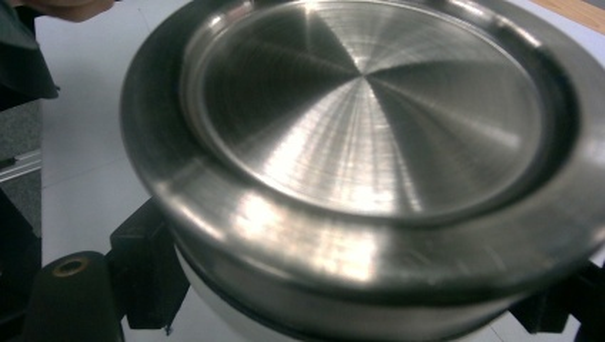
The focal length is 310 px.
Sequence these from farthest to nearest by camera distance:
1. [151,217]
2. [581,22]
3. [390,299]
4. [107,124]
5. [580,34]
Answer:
[581,22], [580,34], [107,124], [151,217], [390,299]

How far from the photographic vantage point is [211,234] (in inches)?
2.23

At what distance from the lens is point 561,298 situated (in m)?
0.07

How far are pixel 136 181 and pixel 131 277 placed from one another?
0.516 feet

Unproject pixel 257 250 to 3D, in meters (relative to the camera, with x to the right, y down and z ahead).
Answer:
(-0.008, 0.014, 0.055)

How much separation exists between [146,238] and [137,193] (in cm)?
15.4

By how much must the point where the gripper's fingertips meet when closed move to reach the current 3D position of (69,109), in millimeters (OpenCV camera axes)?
(-203, -58, 144)

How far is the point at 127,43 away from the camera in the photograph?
31.3 cm

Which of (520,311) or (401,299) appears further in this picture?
(520,311)

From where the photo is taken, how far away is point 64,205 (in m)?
0.20

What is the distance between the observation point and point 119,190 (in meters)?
0.21

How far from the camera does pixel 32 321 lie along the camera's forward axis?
0.179 feet

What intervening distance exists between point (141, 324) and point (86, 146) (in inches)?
8.07

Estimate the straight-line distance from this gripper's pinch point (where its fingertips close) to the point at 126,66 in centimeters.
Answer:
27.0

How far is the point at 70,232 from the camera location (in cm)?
19.0

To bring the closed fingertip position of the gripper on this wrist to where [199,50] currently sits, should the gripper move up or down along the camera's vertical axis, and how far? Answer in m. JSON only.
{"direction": "up", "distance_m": 0.045}

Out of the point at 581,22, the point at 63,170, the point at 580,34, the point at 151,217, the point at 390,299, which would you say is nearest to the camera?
the point at 390,299

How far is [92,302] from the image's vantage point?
0.06 meters

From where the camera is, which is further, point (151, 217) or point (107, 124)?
point (107, 124)

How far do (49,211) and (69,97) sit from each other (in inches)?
4.61

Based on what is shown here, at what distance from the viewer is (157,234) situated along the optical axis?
7.5cm

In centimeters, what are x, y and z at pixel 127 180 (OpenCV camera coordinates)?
(-12.0, 0.7, 21.3)

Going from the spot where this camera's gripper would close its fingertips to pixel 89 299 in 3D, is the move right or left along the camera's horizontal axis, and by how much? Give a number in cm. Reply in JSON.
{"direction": "left", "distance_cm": 4.9}

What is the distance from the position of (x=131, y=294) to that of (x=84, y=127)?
22.3 centimetres

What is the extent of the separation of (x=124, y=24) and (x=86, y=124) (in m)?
0.15

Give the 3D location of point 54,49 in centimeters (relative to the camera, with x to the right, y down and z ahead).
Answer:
(-24.5, -12.1, 30.6)

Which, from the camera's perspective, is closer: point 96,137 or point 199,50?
point 199,50
